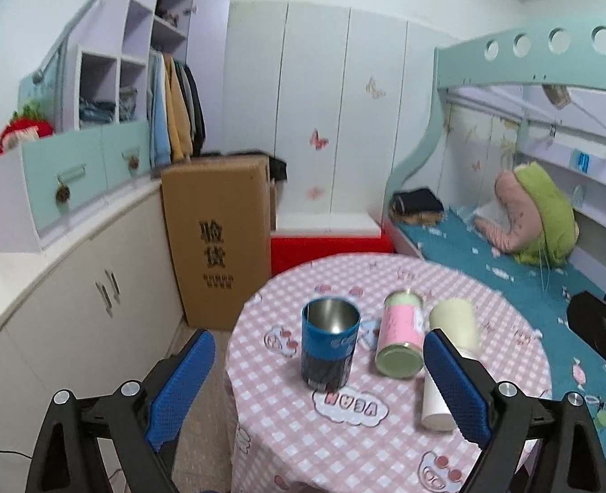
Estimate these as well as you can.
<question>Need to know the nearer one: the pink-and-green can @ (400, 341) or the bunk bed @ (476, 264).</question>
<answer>pink-and-green can</answer>
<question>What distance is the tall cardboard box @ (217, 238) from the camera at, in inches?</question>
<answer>45.8</answer>
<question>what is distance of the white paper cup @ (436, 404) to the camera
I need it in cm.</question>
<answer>24.8</answer>
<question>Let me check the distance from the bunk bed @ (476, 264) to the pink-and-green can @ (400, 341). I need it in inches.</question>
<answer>45.8</answer>
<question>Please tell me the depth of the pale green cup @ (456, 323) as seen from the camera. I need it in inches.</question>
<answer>13.4</answer>
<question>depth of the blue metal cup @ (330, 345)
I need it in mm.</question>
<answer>282</answer>
